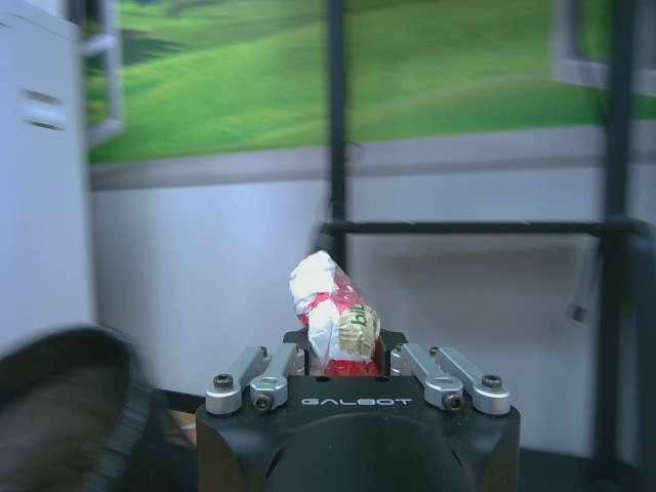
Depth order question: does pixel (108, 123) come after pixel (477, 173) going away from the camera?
Yep

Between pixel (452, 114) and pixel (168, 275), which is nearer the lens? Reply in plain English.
That's pixel (452, 114).

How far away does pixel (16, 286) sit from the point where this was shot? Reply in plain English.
About 82.8 cm.

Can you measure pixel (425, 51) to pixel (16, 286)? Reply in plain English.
approx 102.6 cm

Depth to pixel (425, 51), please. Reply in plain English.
Roughly 91.5 cm.

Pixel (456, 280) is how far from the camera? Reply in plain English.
Its depth is about 93.6 cm.

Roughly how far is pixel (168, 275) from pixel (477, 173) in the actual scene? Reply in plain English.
Roughly 91.6 cm in a straight line.

